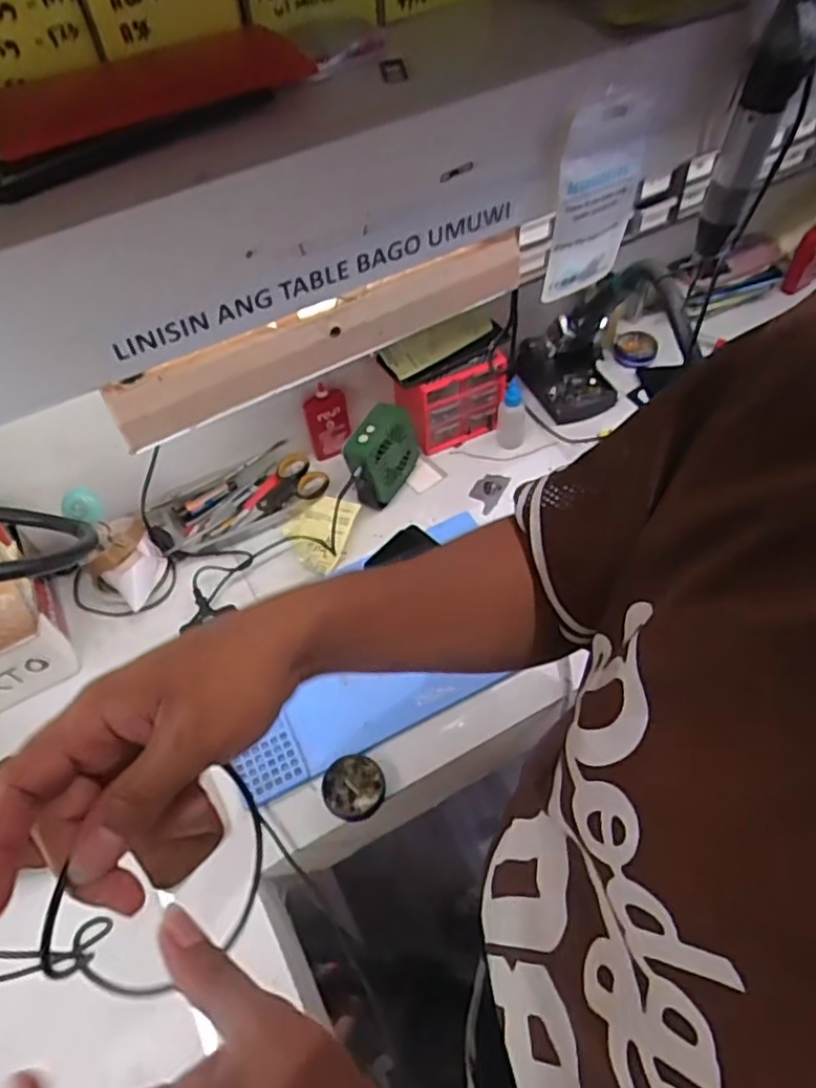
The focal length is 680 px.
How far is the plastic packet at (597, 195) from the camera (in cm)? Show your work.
Edges: (613, 87), (578, 291)
True span ~ 15.6 cm
Apparent span = sqrt((613 - 578)**2 + (291 - 87)**2) = 207 px
Distance = focal length * true span / apparent span = 680 * 15.6 / 207 = 51.2 cm
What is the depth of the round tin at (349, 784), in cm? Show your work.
Edges: (353, 754), (353, 822)
True span ~ 7.0 cm
Apparent span = 822 - 754 = 68 px
Distance = focal length * true span / apparent span = 680 * 7.0 / 68 = 70.0 cm
